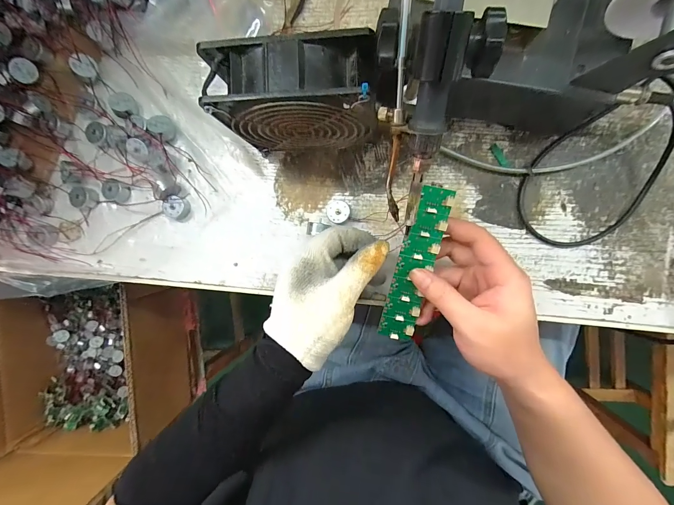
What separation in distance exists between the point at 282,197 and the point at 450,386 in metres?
0.353

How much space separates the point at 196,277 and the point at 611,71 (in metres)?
0.392

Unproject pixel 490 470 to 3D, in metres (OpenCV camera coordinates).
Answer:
(0.174, 0.248, 0.346)

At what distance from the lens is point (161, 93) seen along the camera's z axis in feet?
1.063

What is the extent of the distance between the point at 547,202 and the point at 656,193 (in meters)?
0.093

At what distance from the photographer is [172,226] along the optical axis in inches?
13.16

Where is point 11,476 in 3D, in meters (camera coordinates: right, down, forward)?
(-0.579, 0.397, 0.540)

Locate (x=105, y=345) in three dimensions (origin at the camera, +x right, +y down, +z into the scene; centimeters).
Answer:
(-47.7, 19.1, 62.5)

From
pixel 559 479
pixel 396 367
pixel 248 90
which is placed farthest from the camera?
pixel 396 367

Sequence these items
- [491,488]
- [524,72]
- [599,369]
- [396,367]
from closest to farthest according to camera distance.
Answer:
[524,72], [491,488], [396,367], [599,369]

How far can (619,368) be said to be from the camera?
0.836 m

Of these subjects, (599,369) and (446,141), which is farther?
(599,369)

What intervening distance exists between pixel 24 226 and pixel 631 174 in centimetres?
62.8

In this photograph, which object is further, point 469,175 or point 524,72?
point 469,175

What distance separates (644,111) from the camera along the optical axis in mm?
280

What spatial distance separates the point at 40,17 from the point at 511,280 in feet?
1.724

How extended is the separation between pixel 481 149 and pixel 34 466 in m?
0.900

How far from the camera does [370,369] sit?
1.377ft

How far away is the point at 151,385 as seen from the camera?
0.568m

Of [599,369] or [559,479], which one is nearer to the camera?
[559,479]

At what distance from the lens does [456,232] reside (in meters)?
0.248

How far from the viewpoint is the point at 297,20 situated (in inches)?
12.18

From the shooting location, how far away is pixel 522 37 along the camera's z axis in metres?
0.222
